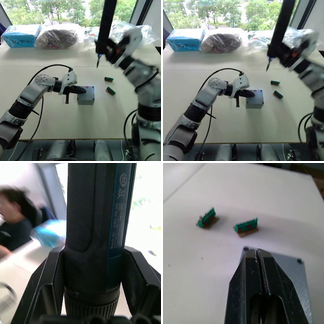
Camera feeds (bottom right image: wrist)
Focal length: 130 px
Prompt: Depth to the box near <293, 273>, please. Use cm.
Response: Approximately 14.5 cm.

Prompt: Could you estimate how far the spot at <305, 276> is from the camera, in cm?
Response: Approximately 14.5 cm.

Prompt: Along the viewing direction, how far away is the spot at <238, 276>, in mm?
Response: Approximately 67 mm.

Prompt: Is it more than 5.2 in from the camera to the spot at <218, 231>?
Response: Yes.

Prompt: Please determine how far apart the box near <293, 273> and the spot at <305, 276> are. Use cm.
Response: Approximately 1.4 cm.

